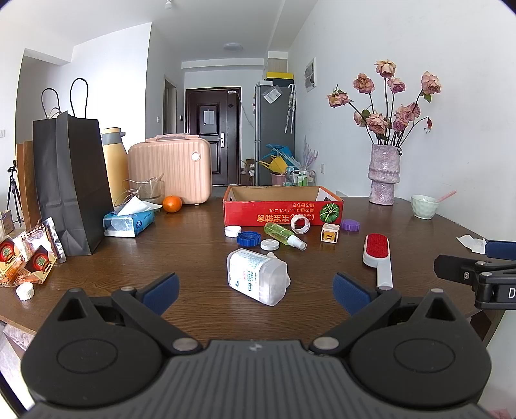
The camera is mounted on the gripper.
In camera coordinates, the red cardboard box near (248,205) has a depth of 62.6cm.
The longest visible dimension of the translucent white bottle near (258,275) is 9.3cm.
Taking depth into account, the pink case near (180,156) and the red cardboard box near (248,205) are 33.4cm apart.
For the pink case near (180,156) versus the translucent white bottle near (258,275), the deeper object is the pink case.
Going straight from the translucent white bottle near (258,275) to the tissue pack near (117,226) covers 43.5cm.
